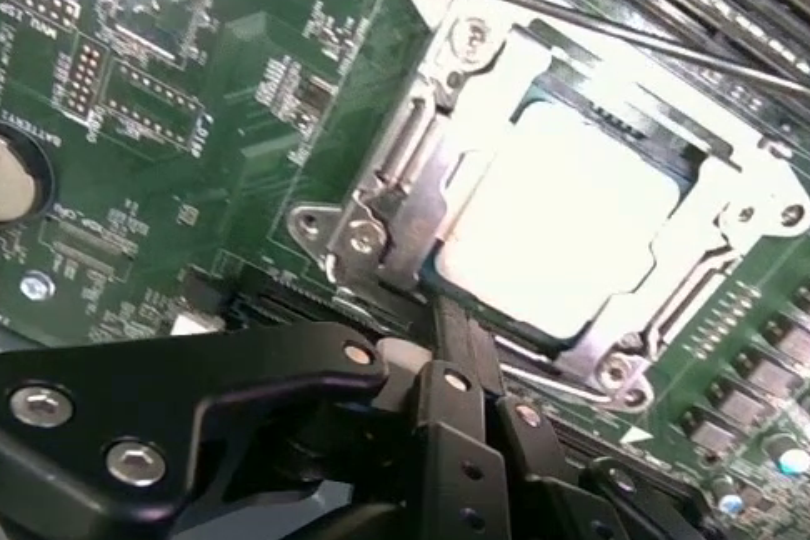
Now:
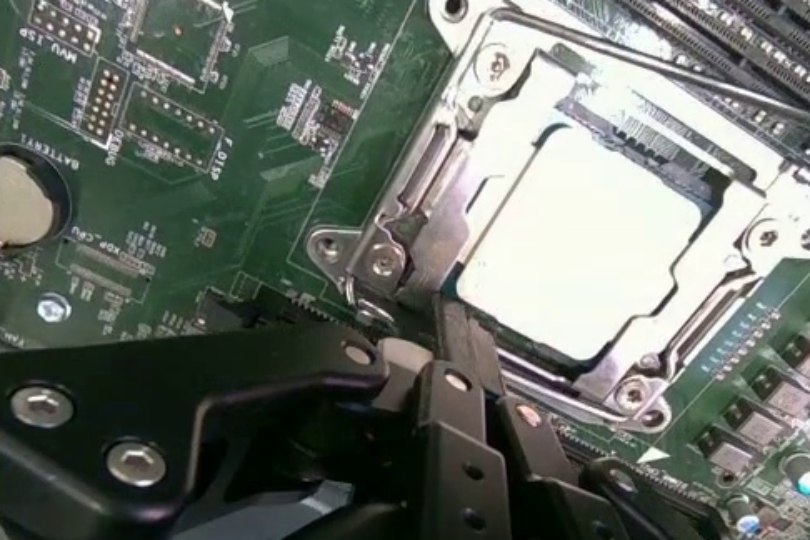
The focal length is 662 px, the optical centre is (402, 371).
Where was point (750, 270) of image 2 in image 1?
[729, 247]
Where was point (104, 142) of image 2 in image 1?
[85, 118]
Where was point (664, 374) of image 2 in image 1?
[645, 352]
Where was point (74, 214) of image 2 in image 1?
[56, 191]
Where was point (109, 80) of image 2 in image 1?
[89, 56]
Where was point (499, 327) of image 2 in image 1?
[479, 305]
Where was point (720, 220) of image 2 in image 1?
[698, 196]
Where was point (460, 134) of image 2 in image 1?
[439, 109]
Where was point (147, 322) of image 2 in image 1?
[130, 300]
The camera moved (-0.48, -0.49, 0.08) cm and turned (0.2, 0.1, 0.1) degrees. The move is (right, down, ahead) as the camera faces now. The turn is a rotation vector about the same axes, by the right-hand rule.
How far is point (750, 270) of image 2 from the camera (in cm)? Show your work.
Match in image 1: (729, 247)
Lens distortion: small
With the camera's turn undone = (729, 247) rotated by (-0.2, -0.1, -0.1) degrees = (727, 249)
Disparity in x = 727 - 750 = -23 px
Pixels from centre = 727 - 402 = 325 px
Depth = (focal length * move right - pixels from centre * move ahead) / disparity = (662 * (-0.48) - 325 * 0.08) / (-23) = (-317.76 - 26) / (-23) = -343.76 / (-23) = 14.9 cm
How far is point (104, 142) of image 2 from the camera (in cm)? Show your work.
Match in image 1: (85, 118)
Lens distortion: small
With the camera's turn undone = (85, 118) rotated by (-0.2, -0.1, -0.1) degrees = (84, 121)
Disparity in y = 121 - 142 = -21 px
Pixels from centre = 121 - 371 = -250 px
Depth = (focal length * move down - pixels from centre * move ahead) / disparity = (662 * (-0.49) - (-250) * 0.08) / (-21) = (-324.38 - (-20)) / (-21) = -304.38 / (-21) = 14.5 cm
